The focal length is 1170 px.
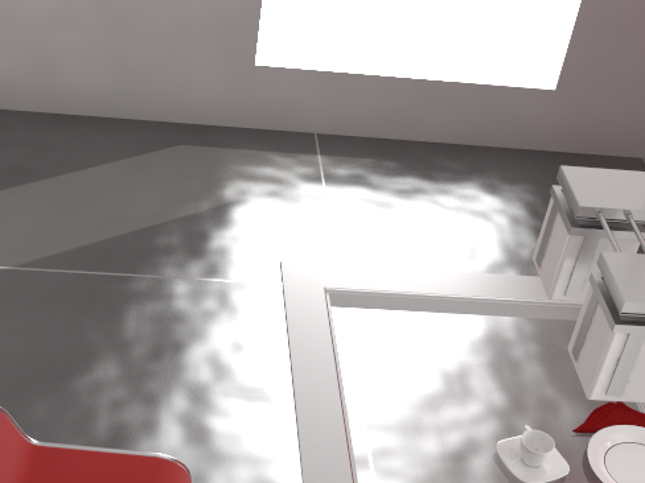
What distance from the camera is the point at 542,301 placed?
260cm

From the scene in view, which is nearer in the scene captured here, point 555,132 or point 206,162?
point 206,162

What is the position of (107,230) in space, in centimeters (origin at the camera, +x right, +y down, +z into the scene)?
(-79, -4, 431)

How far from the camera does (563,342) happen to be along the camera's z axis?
249cm

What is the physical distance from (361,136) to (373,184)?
0.39 m

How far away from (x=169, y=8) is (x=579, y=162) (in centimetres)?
191

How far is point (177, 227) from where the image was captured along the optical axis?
439 centimetres

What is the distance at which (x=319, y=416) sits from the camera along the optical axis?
2192 mm

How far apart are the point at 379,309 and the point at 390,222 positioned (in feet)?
7.05

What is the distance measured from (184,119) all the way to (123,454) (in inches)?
111

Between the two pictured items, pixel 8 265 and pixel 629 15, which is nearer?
pixel 8 265

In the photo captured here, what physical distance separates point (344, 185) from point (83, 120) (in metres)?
1.13

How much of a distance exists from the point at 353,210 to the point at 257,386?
3.77 feet

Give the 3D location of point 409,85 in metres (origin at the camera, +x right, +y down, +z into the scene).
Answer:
(0.37, -0.66, 5.03)

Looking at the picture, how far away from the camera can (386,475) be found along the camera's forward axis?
2.09m

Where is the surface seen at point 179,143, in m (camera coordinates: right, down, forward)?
(-0.60, -0.41, 4.90)

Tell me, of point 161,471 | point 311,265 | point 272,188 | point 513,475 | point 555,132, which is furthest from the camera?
point 555,132

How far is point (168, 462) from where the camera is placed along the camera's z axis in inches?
94.5

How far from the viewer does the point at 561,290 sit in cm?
160

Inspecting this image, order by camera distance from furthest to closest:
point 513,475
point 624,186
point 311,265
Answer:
point 311,265, point 513,475, point 624,186

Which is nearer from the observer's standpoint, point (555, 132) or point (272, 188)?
point (272, 188)

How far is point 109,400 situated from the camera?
11.7 ft

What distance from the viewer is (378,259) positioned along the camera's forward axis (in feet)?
14.5
